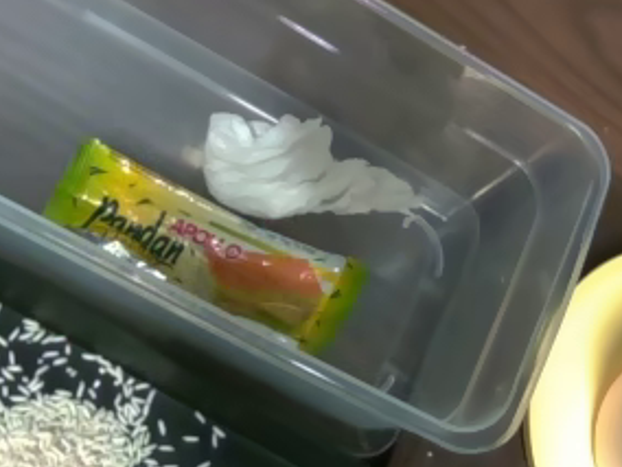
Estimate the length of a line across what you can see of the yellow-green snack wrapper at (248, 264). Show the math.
Physical size ~ 13.2 cm
Endpoints: (68, 174), (346, 313)
Size in pixels = sqrt((346 - 68)**2 + (313 - 174)**2) = 311 px
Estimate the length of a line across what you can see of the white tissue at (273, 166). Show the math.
Physical size ~ 8.3 cm
Endpoints: (204, 164), (387, 171)
Size in pixels = sqrt((387 - 204)**2 + (171 - 164)**2) = 183 px
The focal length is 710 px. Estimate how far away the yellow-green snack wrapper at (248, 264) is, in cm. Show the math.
Depth = focal length * physical size / size in pixels = 710 * 13.2 / 311 = 30.1 cm
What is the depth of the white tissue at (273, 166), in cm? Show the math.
Depth = focal length * physical size / size in pixels = 710 * 8.3 / 183 = 32.2 cm
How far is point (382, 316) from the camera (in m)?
0.335
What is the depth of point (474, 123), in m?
0.279
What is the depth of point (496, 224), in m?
0.324
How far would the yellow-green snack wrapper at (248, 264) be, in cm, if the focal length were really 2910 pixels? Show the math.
Depth = focal length * physical size / size in pixels = 2910 * 13.2 / 311 = 123.5 cm
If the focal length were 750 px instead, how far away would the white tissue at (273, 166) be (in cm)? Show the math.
Depth = focal length * physical size / size in pixels = 750 * 8.3 / 183 = 34.0 cm
